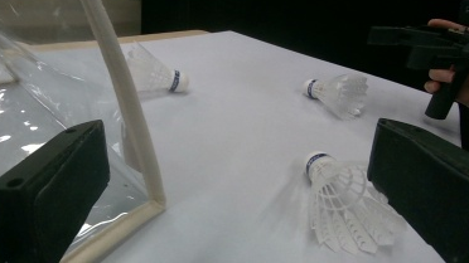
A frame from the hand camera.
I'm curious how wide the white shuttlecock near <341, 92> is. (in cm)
Roughly 4.7 centimeters
